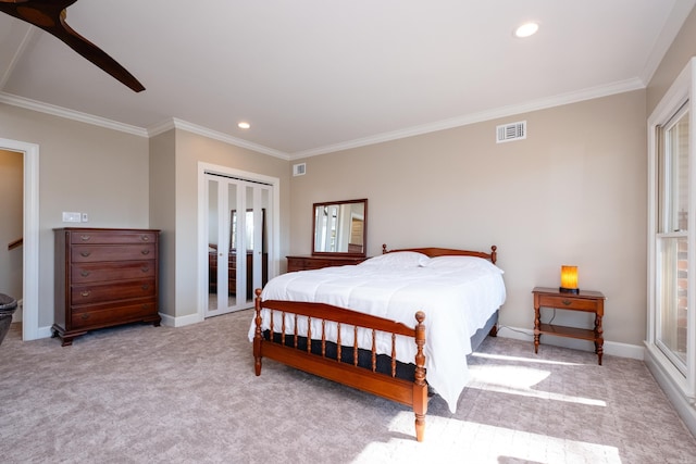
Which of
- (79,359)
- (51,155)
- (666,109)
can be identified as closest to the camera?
(666,109)

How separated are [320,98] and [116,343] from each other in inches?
134

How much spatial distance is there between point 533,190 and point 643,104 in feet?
3.80

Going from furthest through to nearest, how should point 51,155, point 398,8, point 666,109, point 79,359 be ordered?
point 51,155, point 79,359, point 666,109, point 398,8

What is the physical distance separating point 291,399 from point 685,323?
2881 millimetres

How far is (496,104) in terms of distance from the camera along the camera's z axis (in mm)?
3516

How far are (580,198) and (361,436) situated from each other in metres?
3.06

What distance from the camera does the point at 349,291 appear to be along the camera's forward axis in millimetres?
2207

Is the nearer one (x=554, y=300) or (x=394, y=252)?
(x=554, y=300)

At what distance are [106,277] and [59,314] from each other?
63 centimetres

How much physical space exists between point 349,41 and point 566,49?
1.70 m

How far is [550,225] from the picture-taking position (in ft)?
11.0

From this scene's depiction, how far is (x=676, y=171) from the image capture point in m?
2.53

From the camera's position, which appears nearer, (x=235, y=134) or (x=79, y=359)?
(x=79, y=359)

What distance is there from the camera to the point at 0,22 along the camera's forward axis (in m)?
2.14

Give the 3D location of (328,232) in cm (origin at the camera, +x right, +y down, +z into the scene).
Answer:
(-31, 0, 509)

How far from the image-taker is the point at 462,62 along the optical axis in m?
2.67

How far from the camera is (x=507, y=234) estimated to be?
141 inches

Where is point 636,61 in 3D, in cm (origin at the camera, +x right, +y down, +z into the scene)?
(242, -143, 265)

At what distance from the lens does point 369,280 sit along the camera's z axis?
99.5 inches

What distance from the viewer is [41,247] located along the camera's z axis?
3.58 metres

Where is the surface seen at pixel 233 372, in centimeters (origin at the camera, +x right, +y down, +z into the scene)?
(-96, 118, 266)

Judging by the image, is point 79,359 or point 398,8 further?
point 79,359
